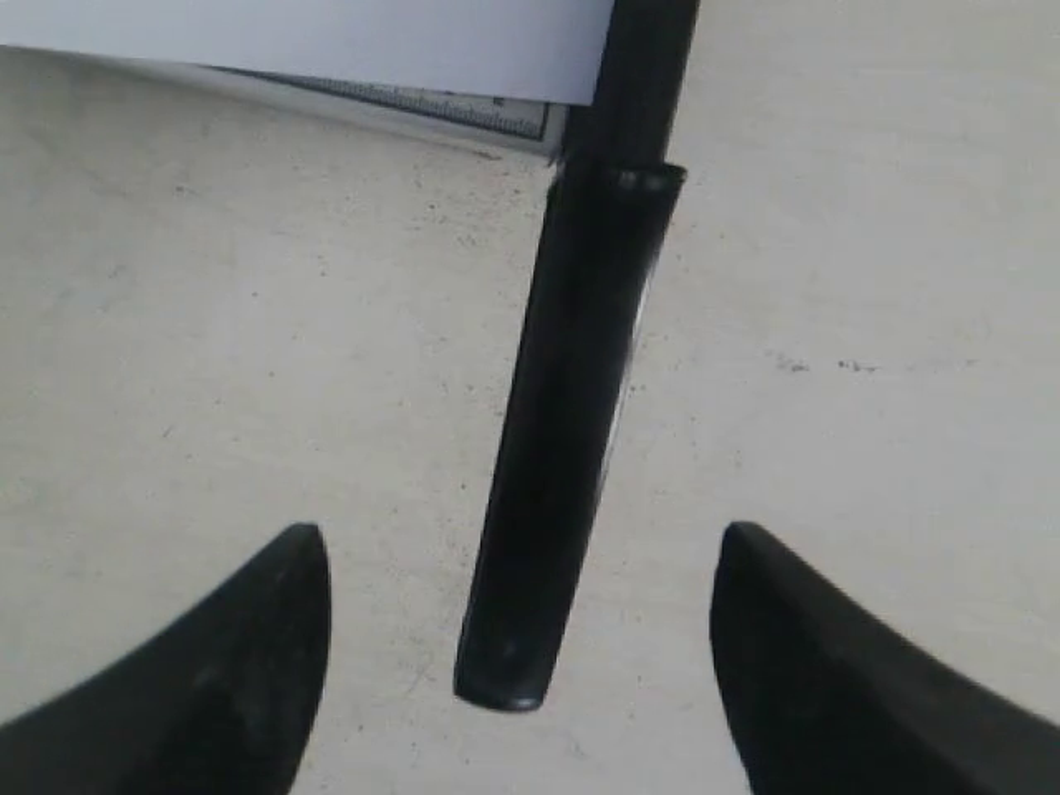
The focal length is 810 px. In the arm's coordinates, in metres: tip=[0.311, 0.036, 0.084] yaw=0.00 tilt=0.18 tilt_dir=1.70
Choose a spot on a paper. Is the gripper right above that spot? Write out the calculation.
Paper: pixel (494, 48)
Spot straight below the gripper: (525, 522)
Gap right in the picture ≈ -0.008 m
Gap up in the picture ≈ 0.084 m
Picture right, in the arm's axes = (cos(yaw), sin(yaw)) = (cos(0.00), sin(0.00)) = (1.000, 0.000)
Picture up, in the arm's axes = (-sin(yaw), cos(yaw)) = (0.000, 1.000)
Move = gap right * picture right + gap up * picture up = -0.008 * (1.000, 0.000) + 0.084 * (0.000, 1.000) = (-0.008, 0.084) m
Goal = tip + move = (0.311, 0.036) + (-0.008, 0.084) = (0.303, 0.120) m
Distance to move = sqrt((-0.008)^2 + 0.084^2) = 0.084 m
Lined up (within 0.02 m)? 0.084 >= 0.02, so no
